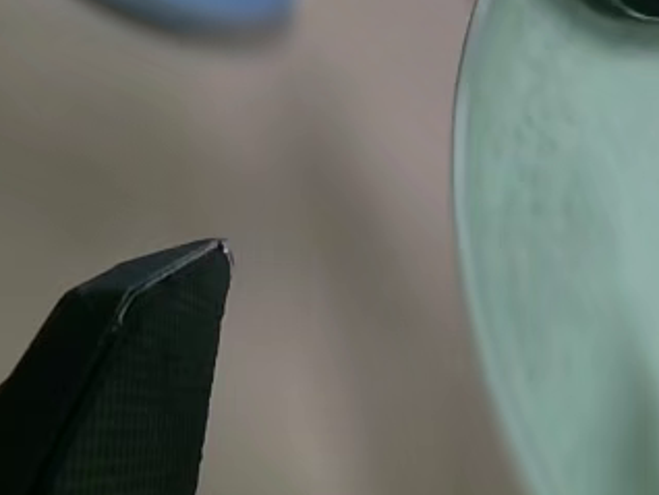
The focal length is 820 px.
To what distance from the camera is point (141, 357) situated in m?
0.077

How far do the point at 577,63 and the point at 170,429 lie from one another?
11.2 cm

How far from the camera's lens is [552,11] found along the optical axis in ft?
0.521

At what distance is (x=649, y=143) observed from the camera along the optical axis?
15.4 centimetres

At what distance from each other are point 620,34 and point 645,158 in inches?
1.10

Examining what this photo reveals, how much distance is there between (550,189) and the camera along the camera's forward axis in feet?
0.478

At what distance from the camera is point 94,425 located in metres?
0.068

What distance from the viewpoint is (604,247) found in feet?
0.474

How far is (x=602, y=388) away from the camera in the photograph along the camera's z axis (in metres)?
0.132

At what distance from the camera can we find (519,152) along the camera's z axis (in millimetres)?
146

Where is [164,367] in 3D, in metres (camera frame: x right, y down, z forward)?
(-0.016, 0.012, 0.082)

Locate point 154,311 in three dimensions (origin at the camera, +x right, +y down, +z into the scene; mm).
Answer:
(-16, 6, 80)

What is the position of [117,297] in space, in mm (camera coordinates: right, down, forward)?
(-19, 4, 77)

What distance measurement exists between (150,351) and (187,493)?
0.020 m

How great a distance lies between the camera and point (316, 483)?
0.287 meters
